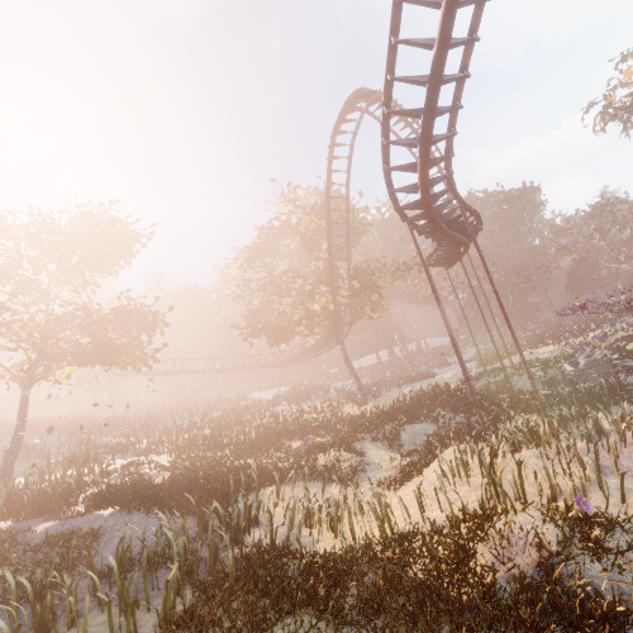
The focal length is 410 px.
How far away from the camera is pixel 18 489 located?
21704 mm

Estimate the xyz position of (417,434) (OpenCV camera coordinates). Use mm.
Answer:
(5418, 6161, 21634)

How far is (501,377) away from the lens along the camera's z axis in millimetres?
28960

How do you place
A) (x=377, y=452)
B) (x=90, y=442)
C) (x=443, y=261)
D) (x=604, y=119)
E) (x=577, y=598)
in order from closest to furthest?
1. (x=577, y=598)
2. (x=377, y=452)
3. (x=443, y=261)
4. (x=90, y=442)
5. (x=604, y=119)

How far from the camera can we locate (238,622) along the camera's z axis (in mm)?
7248

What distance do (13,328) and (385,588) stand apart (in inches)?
768

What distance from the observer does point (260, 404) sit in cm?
4120

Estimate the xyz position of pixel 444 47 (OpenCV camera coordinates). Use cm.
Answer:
(315, -657, 916)

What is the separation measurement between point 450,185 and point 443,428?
13398 millimetres

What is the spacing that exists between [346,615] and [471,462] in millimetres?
7524

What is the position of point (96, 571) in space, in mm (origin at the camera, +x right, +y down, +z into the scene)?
(-5325, 6198, 10948)

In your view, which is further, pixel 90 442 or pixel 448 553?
pixel 90 442

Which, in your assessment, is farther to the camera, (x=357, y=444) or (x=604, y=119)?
(x=604, y=119)

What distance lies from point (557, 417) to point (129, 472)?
21.4 m

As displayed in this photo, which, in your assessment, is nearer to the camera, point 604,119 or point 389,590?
point 389,590

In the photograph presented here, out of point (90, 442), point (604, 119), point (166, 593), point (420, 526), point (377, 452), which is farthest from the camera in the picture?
point (604, 119)

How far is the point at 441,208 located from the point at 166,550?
13.5 meters

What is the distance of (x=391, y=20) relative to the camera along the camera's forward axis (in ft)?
31.1

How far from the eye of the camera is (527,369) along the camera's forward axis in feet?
45.5

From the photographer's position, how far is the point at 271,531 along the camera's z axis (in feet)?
35.9

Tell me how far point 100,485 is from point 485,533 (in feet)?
66.9

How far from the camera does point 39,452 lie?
31547 mm

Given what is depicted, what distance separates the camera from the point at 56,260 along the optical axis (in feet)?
77.3
